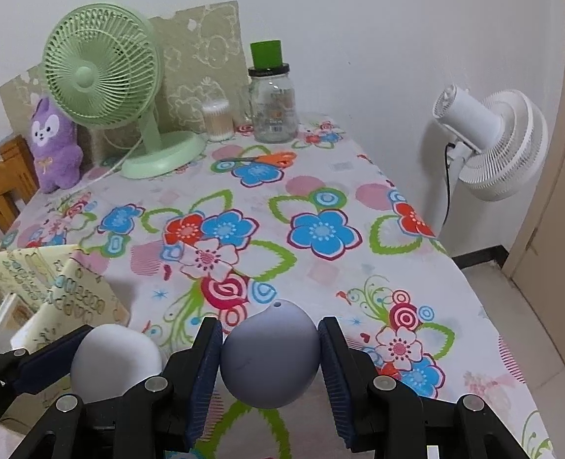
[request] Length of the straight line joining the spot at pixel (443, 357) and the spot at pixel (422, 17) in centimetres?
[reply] From the spot at pixel (443, 357) to the spot at pixel (422, 17) it is 72.0 cm.
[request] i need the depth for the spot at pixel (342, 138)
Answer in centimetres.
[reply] The camera is separated from the spot at pixel (342, 138) by 53.7 cm.
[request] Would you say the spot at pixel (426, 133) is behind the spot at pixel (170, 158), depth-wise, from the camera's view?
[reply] Yes
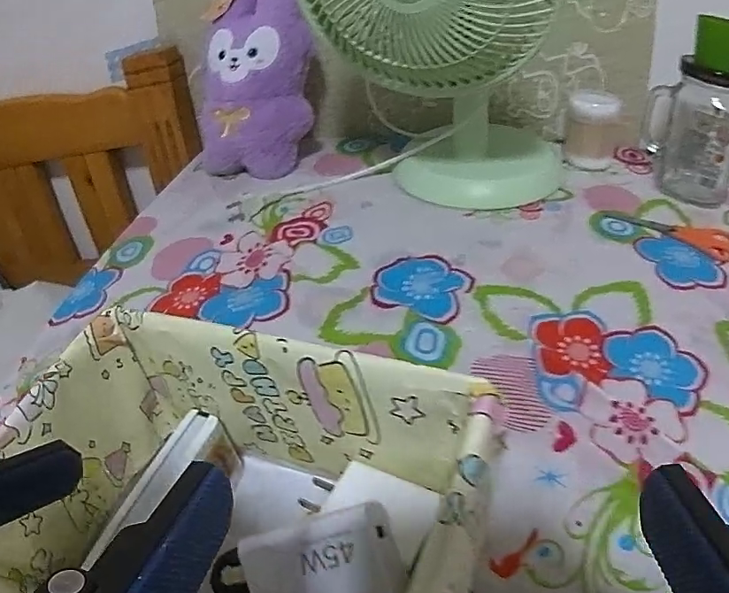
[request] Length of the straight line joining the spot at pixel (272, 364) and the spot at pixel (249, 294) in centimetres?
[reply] From the spot at pixel (272, 364) to the spot at pixel (249, 294) it is 20.3 cm.
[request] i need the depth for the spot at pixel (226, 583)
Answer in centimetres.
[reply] The camera is separated from the spot at pixel (226, 583) by 21.0 cm.
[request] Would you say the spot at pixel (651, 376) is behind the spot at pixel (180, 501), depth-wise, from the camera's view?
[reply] Yes
